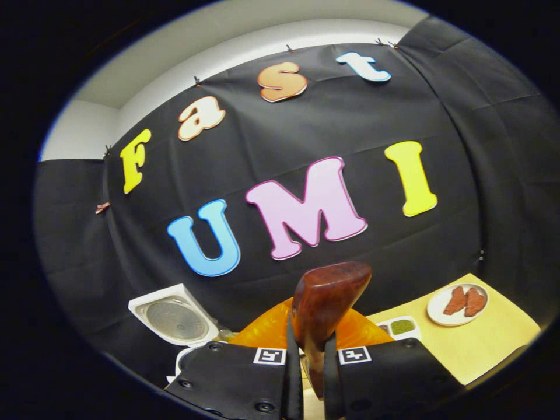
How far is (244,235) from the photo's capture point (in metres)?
0.662

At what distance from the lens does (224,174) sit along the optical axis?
66.4 cm

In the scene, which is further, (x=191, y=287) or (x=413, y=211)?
(x=191, y=287)

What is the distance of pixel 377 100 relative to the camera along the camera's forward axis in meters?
0.551

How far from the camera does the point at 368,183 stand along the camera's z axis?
57.3 cm

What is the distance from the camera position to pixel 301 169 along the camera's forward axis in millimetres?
614

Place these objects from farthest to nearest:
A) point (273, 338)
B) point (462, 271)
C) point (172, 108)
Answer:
point (172, 108) > point (462, 271) > point (273, 338)

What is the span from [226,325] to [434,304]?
0.841m

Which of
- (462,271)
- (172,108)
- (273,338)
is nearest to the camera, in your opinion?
(273,338)

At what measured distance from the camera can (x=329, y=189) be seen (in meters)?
0.599

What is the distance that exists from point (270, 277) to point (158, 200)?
1.956ft

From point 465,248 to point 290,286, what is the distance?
781 mm

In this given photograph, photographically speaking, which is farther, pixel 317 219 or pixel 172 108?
pixel 172 108

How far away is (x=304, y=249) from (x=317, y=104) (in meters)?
0.615

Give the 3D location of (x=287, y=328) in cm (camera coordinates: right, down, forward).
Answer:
(0.1, 7.8, 8.9)

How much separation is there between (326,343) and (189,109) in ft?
3.248

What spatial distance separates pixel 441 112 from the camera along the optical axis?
0.482 m

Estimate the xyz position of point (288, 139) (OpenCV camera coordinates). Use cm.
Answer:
(2.3, -28.1, 61.9)

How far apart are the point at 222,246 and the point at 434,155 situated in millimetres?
918

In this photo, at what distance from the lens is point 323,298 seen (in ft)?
0.219

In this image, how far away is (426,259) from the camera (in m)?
0.531

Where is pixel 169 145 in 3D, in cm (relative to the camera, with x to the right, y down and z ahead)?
(-51.4, -32.6, 69.1)

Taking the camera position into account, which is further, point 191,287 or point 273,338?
point 191,287
